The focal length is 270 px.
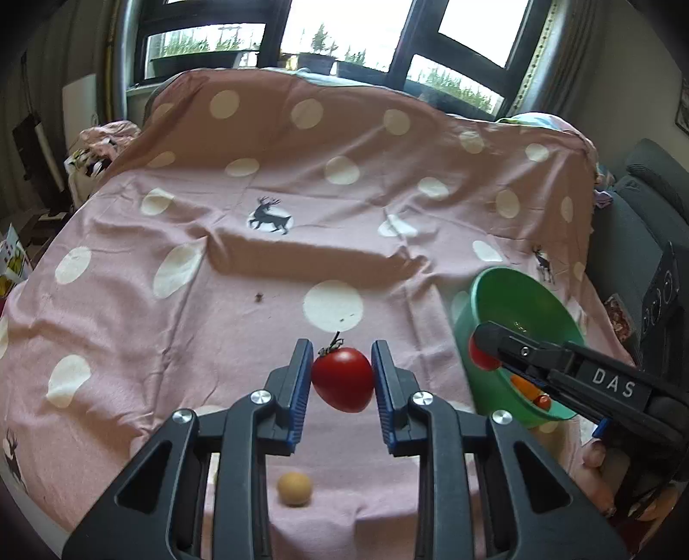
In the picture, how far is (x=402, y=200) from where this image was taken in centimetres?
47.1

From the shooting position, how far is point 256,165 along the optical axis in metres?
0.462

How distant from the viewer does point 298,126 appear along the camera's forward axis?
0.477 m

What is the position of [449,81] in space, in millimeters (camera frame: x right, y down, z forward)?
(527, -1018, 975)

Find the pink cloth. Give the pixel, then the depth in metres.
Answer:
(215,309), 0.251 metres

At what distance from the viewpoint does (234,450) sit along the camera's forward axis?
0.177 feet

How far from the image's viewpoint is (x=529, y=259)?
48.4 centimetres

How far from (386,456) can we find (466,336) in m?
0.134

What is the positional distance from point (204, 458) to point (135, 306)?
0.240 metres

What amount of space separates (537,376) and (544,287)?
26.2 centimetres

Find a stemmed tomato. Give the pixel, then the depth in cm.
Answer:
[343, 379], 10.4 cm

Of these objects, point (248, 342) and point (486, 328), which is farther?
point (248, 342)

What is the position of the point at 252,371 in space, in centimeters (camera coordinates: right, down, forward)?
(-8.4, 8.1, 21.9)

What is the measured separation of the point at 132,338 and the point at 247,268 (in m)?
0.154

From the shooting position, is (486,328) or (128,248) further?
(128,248)

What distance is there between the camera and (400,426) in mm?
72

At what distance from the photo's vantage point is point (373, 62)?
901 millimetres

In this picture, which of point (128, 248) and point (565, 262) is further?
point (565, 262)

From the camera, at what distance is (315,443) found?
18.8cm
